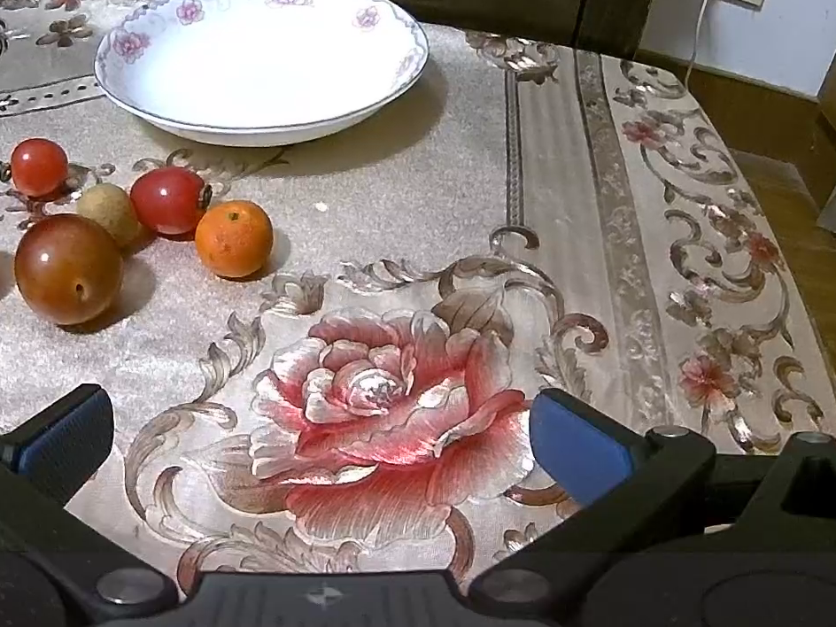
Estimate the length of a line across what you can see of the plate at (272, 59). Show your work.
True span ≈ 17.8 cm
Edges: (95, 71), (428, 51)
Span in the image = √((428 − 95)² + (71 − 51)²) = 334 px
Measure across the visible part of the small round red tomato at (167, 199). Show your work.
True span ≈ 3.0 cm
Edges: (150, 229), (187, 168)
Span in the image = √((187 − 150)² + (229 − 168)²) = 71 px
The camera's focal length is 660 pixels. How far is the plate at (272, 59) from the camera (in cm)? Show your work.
Distance = focal length × true span / span in the image = 660 × 17.8 / 334 = 35.2 cm
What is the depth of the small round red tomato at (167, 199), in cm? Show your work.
Distance = focal length × true span / span in the image = 660 × 3.0 / 71 = 27.9 cm
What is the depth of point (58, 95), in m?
0.363
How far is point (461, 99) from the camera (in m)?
0.364
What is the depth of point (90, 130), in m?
0.339
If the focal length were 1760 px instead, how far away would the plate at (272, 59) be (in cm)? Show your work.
Distance = focal length × true span / span in the image = 1760 × 17.8 / 334 = 93.8 cm
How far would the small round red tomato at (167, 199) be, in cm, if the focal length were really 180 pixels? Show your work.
Distance = focal length × true span / span in the image = 180 × 3.0 / 71 = 7.6 cm
